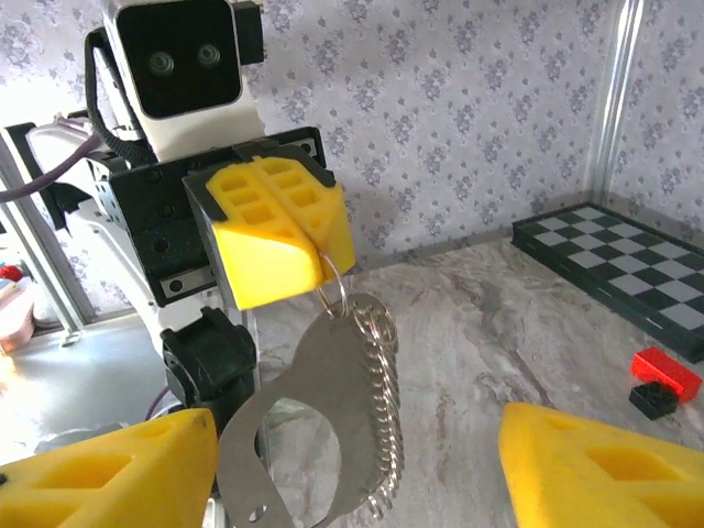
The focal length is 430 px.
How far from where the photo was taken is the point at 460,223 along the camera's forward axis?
2.821 ft

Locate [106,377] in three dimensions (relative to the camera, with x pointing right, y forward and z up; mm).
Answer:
(-355, 612, -163)

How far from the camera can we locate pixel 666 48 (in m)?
0.70

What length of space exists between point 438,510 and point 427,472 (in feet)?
0.13

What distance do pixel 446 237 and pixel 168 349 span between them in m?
0.59

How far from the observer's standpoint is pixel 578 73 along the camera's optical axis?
767mm

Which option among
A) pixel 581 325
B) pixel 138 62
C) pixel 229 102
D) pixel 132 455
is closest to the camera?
pixel 132 455

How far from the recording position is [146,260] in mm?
187

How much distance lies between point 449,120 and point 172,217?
2.153ft

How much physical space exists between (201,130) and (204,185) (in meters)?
0.04

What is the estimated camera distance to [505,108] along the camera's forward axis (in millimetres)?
764

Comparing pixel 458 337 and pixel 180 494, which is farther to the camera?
pixel 458 337

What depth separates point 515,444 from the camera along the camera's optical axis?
0.09 metres

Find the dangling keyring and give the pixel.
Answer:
(380,363)

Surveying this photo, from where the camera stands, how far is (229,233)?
0.14 meters

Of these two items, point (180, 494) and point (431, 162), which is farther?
point (431, 162)

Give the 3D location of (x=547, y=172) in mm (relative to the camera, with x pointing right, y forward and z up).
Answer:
(387, 854, 184)

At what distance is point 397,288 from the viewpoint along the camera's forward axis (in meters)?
0.72
